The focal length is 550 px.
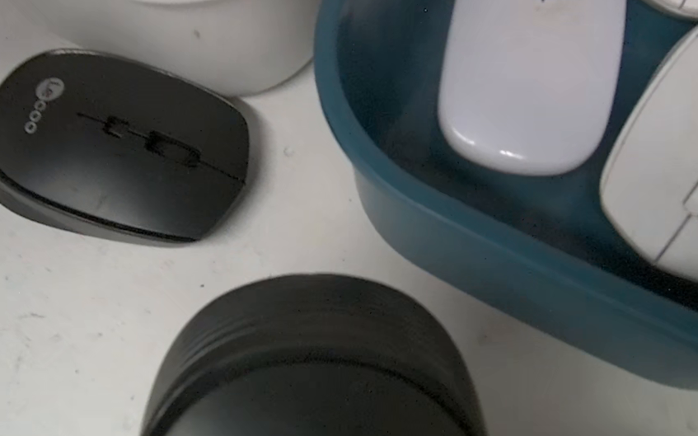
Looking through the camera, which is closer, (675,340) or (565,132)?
(675,340)

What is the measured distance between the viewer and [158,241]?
0.576 ft

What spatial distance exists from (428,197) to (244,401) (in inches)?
2.47

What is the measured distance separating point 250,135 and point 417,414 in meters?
0.150

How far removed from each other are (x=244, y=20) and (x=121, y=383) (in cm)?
11.3

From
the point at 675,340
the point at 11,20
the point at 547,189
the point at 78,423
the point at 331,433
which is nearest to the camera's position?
the point at 331,433

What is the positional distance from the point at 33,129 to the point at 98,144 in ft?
0.074

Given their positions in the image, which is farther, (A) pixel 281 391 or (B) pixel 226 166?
(B) pixel 226 166

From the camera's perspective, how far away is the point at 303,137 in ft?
0.682

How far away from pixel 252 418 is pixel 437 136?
14.4cm

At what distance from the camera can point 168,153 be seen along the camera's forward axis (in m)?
0.181

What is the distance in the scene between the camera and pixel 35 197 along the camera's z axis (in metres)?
0.171

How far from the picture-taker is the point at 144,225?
173 millimetres

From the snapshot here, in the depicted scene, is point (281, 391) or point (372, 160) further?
point (372, 160)

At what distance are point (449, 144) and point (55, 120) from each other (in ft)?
0.426

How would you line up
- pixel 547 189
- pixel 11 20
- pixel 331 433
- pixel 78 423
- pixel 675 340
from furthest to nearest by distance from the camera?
pixel 11 20 → pixel 547 189 → pixel 78 423 → pixel 675 340 → pixel 331 433

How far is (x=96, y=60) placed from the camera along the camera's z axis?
7.45 inches

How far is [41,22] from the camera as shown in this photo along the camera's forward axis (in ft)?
0.737

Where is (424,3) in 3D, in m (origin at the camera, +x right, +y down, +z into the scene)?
(0.027, -0.071, 0.207)

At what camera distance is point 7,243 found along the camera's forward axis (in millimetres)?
193

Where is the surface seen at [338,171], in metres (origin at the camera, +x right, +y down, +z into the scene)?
(-0.005, -0.015, 0.202)

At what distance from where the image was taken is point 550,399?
0.557 feet

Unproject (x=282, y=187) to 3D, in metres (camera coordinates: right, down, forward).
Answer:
(-0.025, -0.010, 0.200)
